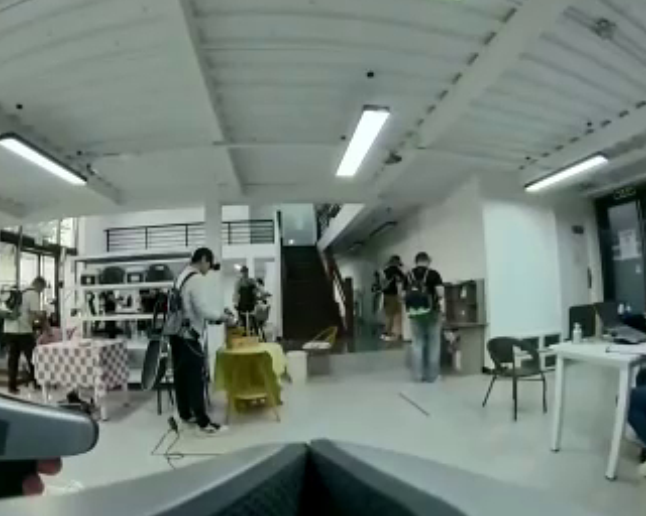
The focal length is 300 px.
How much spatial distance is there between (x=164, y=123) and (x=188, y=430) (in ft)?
9.61

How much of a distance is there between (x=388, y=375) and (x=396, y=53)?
381.2 cm

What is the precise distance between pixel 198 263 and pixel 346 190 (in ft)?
9.08

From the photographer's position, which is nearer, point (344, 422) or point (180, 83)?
point (180, 83)

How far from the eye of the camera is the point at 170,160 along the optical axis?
338.6 centimetres

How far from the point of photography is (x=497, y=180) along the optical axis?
4119 millimetres

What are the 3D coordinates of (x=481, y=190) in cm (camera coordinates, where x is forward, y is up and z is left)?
(406.7, 98.3, -222.9)

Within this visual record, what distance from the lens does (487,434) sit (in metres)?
2.06

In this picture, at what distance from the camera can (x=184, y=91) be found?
226.7 centimetres

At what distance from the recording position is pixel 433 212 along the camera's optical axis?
5178mm

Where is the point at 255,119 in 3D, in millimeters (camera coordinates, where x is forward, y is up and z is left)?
(2846, 1361, 646)

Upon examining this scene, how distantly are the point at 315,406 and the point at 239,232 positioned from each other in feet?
10.99

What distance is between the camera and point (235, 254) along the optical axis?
5.13 meters

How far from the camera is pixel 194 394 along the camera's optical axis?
237.7cm

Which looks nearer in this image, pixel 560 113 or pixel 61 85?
pixel 61 85

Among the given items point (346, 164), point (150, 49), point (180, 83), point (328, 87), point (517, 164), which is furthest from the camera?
point (517, 164)

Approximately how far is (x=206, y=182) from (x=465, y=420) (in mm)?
4320

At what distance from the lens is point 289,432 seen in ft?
7.89

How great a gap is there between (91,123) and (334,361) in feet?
14.03

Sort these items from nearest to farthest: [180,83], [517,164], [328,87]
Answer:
[180,83] → [328,87] → [517,164]

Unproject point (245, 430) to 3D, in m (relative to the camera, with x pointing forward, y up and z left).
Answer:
(2.421, -1.546, 0.696)

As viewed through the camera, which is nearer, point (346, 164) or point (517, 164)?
point (346, 164)

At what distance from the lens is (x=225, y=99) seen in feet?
8.16
